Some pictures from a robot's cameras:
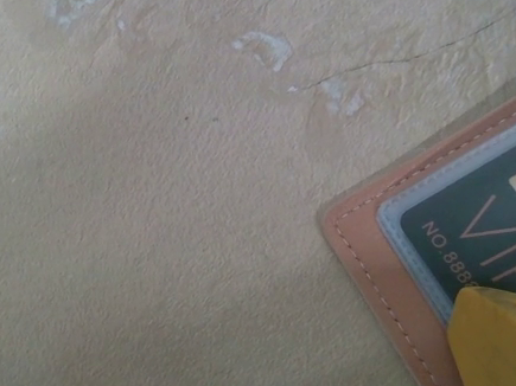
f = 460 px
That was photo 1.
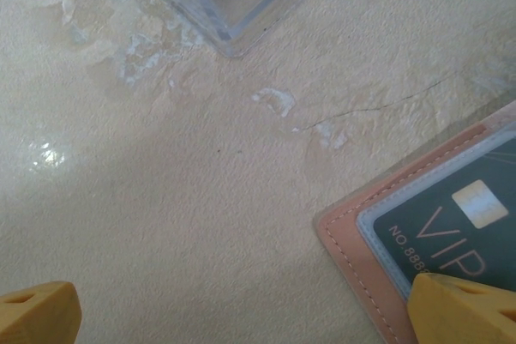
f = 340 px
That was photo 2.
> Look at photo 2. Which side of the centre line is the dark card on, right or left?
Right
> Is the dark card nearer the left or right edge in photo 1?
Right
